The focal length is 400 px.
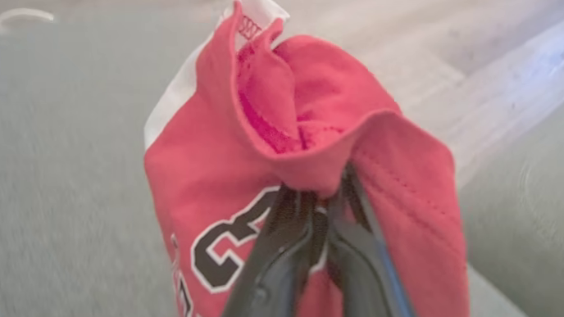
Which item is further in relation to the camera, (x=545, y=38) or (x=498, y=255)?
(x=545, y=38)

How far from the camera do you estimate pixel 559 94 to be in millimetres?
1018

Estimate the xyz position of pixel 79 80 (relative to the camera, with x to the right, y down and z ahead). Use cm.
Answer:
(-18.3, -7.1, 37.8)

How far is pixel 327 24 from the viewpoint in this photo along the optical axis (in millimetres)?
1140

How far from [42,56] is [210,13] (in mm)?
795

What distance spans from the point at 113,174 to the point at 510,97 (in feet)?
3.309

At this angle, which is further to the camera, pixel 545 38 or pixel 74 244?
pixel 545 38

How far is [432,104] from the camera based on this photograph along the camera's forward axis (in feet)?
3.133

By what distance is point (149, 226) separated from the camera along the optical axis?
27.8cm

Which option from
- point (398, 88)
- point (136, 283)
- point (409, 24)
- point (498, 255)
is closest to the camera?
point (136, 283)

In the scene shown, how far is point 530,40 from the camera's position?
1181mm

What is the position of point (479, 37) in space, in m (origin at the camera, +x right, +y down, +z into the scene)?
(0.600, -0.370, 1.169)

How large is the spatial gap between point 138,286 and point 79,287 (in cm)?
3.3

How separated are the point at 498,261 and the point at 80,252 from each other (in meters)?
0.370

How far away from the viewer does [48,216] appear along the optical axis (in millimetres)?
278

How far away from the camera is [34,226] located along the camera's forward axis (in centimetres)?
27.3

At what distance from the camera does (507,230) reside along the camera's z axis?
1.270 feet
